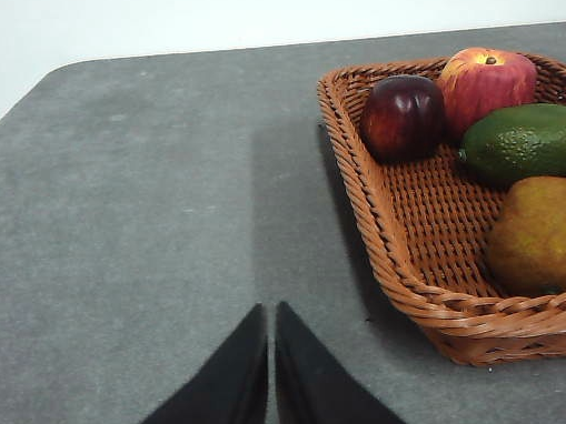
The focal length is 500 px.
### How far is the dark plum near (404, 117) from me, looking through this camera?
approx. 0.354 m

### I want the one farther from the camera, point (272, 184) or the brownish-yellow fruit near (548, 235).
point (272, 184)

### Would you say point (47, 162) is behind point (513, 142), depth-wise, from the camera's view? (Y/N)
Y

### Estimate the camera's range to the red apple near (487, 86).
approx. 0.357 m

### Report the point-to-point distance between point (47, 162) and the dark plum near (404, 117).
approx. 0.308 m

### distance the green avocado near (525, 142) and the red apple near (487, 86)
approx. 0.059 m

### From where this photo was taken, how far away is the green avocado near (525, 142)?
approx. 0.321 m

